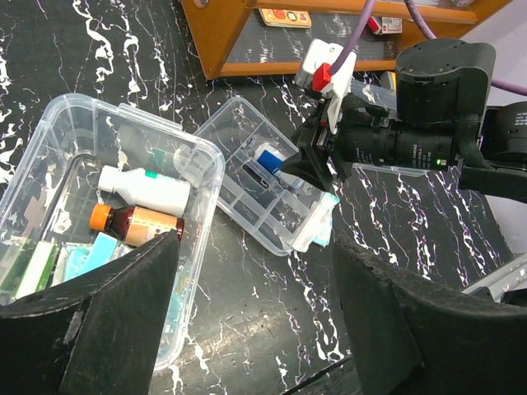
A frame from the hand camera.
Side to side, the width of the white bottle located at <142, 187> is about 4.1 cm.
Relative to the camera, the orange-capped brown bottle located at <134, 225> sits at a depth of 35.0 cm.
